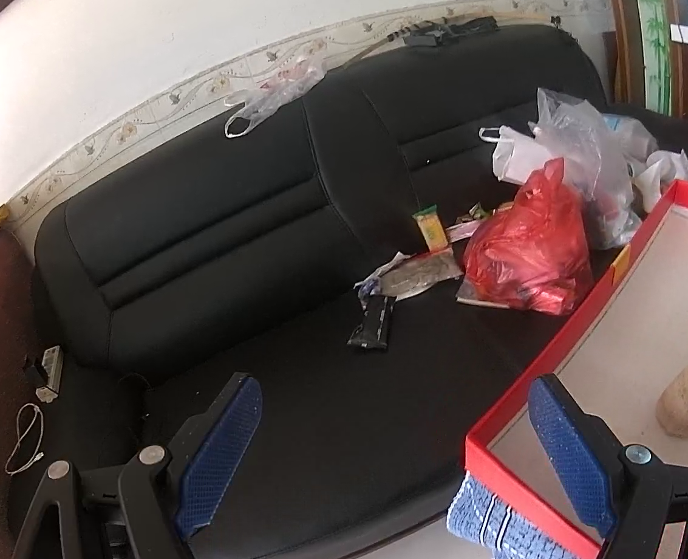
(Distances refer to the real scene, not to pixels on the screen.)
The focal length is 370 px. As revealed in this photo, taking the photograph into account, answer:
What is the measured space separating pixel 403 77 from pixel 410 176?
261mm

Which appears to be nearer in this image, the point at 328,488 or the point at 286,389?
the point at 328,488

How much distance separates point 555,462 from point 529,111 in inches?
42.09

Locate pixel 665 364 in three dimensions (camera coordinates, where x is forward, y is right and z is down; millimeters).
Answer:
(122, 146, 41)

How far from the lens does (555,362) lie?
13.4cm

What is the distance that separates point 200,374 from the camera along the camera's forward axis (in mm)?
804

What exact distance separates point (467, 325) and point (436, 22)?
94.7cm

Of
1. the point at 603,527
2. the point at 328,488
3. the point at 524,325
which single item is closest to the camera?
the point at 603,527

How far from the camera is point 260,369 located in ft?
2.480

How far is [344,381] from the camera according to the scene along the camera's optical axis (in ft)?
2.166

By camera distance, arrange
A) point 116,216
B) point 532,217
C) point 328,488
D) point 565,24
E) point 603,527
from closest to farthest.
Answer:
1. point 603,527
2. point 328,488
3. point 532,217
4. point 116,216
5. point 565,24

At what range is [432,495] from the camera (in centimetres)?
48.9

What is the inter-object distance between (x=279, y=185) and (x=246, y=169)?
82 millimetres

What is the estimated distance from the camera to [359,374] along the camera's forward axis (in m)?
0.660

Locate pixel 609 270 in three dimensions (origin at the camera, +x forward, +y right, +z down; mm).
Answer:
(143, 123, -4)

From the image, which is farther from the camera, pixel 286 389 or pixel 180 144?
pixel 180 144

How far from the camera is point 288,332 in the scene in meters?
0.822

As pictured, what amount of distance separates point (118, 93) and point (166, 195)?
0.400m

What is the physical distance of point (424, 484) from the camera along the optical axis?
18.91 inches

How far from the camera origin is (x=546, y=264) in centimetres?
53.5

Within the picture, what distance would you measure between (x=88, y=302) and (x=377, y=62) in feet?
3.078

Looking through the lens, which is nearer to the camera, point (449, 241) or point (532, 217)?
point (532, 217)

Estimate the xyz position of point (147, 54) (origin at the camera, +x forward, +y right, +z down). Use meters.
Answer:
(0.797, -0.570, -0.608)
